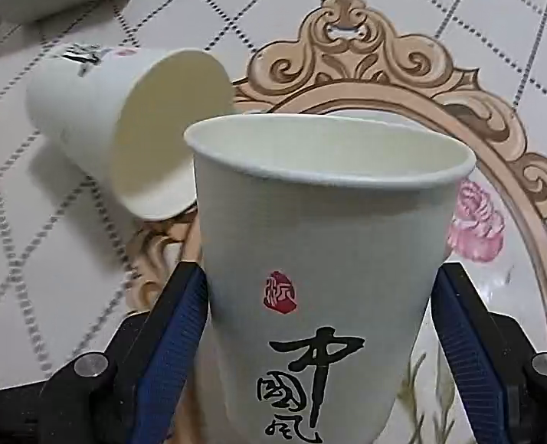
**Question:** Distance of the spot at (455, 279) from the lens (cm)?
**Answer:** The camera is 9.9 cm from the spot at (455, 279).

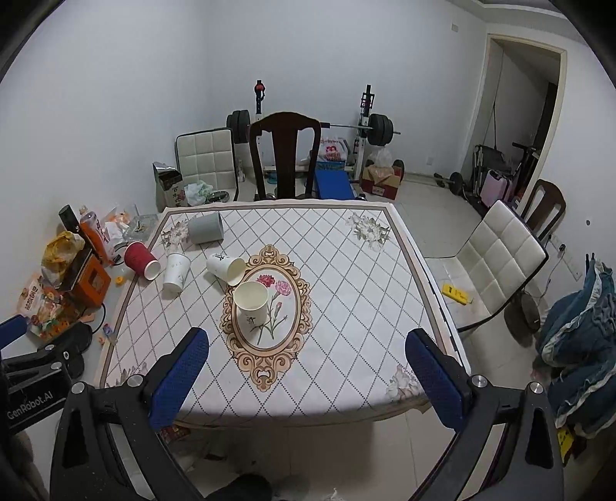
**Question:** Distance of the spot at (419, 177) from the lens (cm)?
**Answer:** The camera is 265.5 cm from the spot at (419, 177).

